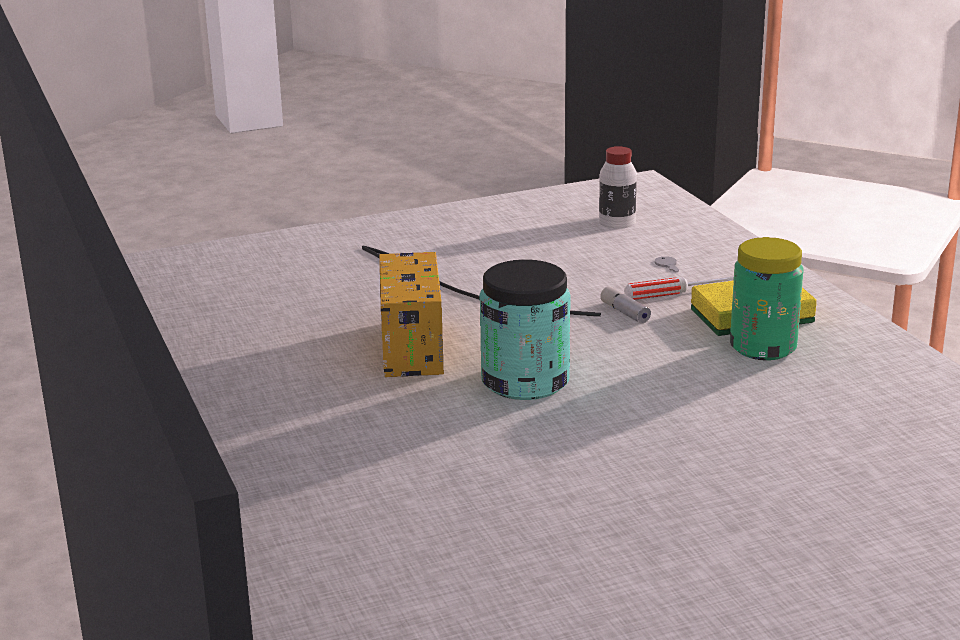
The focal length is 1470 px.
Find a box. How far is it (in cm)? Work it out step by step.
Location: (411, 314)
Edge pixels: (381, 315), (441, 313)
Apparent size = sqrt((441 - 381)**2 + (315 - 313)**2) = 60 px
Actual size ~ 5.7 cm
Distance = focal length * actual size / apparent size = 1470 * 5.7 / 60 = 139.7 cm
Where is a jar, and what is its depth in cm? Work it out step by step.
Location: (766, 298)
Edge pixels: (763, 359), (770, 237)
Apparent size = sqrt((770 - 763)**2 + (359 - 237)**2) = 122 px
Actual size ~ 12.0 cm
Distance = focal length * actual size / apparent size = 1470 * 12.0 / 122 = 144.6 cm
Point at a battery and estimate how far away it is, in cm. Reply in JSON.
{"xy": [625, 304], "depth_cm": 153.7}
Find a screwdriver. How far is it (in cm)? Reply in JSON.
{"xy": [664, 287], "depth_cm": 158.1}
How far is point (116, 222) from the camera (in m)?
4.059
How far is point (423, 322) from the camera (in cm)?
140.7
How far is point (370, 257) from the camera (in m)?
1.704
